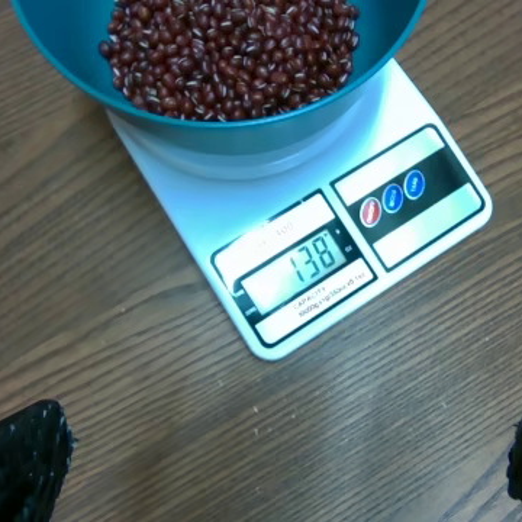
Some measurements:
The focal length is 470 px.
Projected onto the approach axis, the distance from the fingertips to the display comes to 5.7 in.
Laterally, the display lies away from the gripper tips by 0.3 in to the right.
